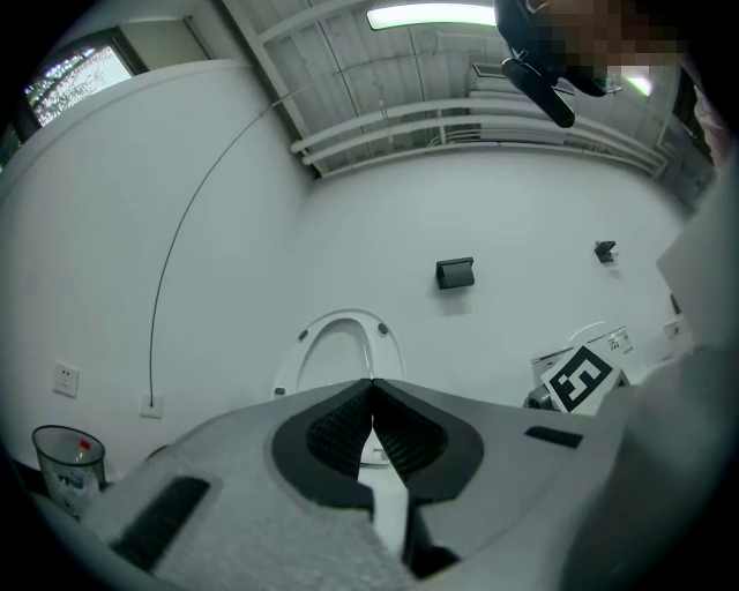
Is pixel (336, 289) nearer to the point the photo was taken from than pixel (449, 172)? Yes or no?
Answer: Yes.
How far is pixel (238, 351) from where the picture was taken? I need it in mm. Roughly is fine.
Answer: 749
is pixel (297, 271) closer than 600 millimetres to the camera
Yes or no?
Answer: No.
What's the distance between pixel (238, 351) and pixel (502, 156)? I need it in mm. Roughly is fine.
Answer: 2718
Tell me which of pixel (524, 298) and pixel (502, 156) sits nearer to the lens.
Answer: pixel (524, 298)
